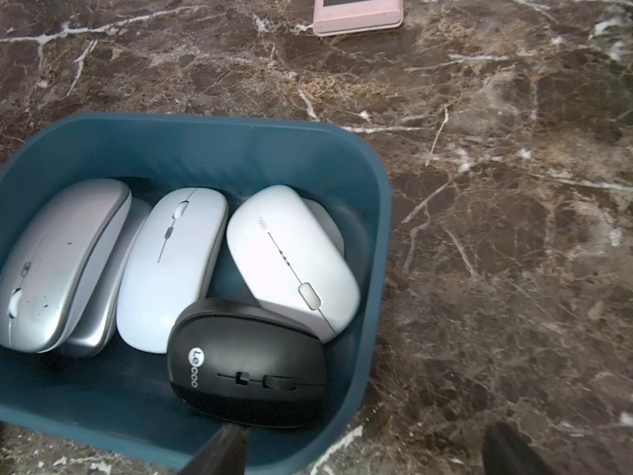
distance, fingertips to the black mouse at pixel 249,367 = 9.0 centimeters
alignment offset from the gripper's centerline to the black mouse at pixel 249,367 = 5.8 centimeters to the left and 3.0 centimeters down
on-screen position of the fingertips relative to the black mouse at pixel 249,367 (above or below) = below
